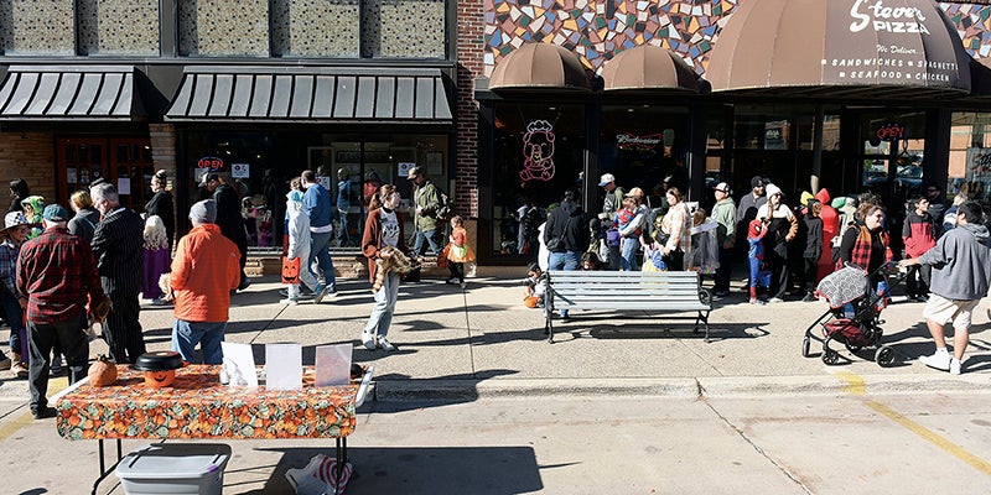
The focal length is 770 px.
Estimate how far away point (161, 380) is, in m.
4.945
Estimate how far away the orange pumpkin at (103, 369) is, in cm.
494.5
